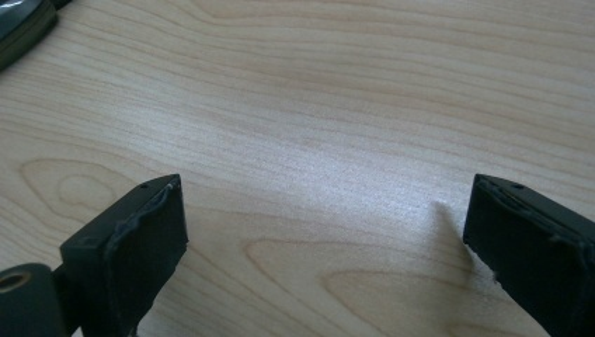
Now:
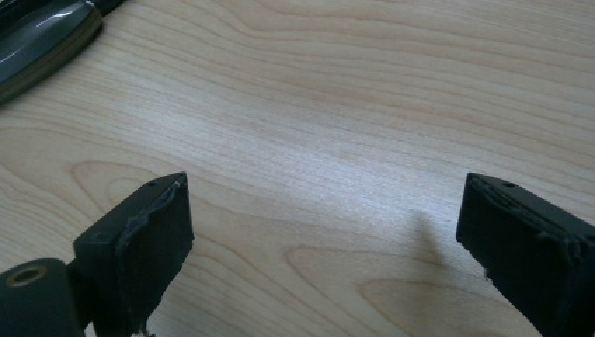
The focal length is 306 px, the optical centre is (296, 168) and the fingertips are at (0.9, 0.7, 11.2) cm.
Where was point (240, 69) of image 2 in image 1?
[200, 58]
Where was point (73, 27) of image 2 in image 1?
[22, 18]
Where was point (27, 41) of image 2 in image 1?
out of view
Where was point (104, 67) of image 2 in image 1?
[58, 61]
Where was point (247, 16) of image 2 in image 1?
[208, 4]
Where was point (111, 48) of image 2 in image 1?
[66, 41]
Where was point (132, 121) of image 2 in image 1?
[86, 116]
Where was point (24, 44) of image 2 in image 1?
out of view
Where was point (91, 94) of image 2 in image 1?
[44, 90]
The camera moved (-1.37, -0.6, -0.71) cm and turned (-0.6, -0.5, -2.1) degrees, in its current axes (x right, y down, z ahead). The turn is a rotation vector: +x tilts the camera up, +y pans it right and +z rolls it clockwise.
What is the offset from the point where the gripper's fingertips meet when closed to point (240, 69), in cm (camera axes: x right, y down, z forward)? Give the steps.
Same point in image 1: (200, 58)
Lens distortion: small
Corrected for the turn = (200, 58) rotated by (0.6, 0.5, 2.1) degrees = (207, 51)
Shift in x = 207 - 240 = -33 px
Pixels from centre = 207 - 296 = -89 px
Depth = (focal length · move right - pixels from centre · move ahead) / shift = (306 · (-1.37) - (-89) · (-0.71)) / (-33) = (-419.22 - 63.19) / (-33) = -482.41 / (-33) = 14.6 cm
Right of the camera = (x - centre x) · depth / focal length = (240 - 296) · 14.6 / 306 = -2.7 cm
Down from the camera = (y - centre y) · depth / focal length = (69 - 168) · 14.6 / 306 = -4.7 cm
From the fingertips = (right, down, depth) - fingertips = (-2.7, -4.7, 14.6) - (0.9, 0.7, 11.2) = (-3.6, -5.4, 3.4) cm
If I closed now, would that point be between the fingertips? no
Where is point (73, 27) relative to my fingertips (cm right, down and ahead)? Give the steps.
Same point in image 1: (22, 18)
Lens distortion: small
Corrected for the turn = (22, 18) rotated by (0.6, 0.5, 2.1) degrees = (31, 5)
Shift in x = 31 - 73 = -42 px
Pixels from centre = 31 - 296 = -265 px
Depth = (focal length · move right - pixels from centre · move ahead) / shift = (306 · (-1.37) - (-265) · (-0.71)) / (-42) = (-419.22 - 188.15) / (-42) = -607.37 / (-42) = 14.5 cm
Right of the camera = (x - centre x) · depth / focal length = (73 - 296) · 14.5 / 306 = -10.6 cm
Down from the camera = (y - centre y) · depth / focal length = (27 - 168) · 14.5 / 306 = -6.7 cm
From the fingertips = (right, down, depth) - fingertips = (-10.6, -6.7, 14.5) - (0.9, 0.7, 11.2) = (-11.5, -7.4, 3.3) cm
If I closed now, would that point be between the fingertips? no
